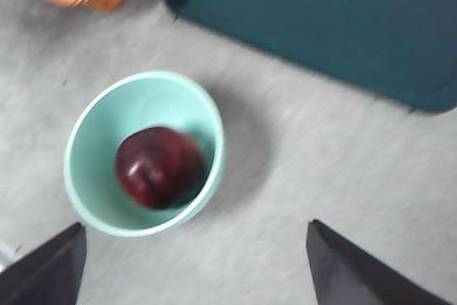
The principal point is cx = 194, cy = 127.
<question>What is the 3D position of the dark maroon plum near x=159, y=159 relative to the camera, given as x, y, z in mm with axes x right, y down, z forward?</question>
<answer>(-24, 22, 305)</answer>
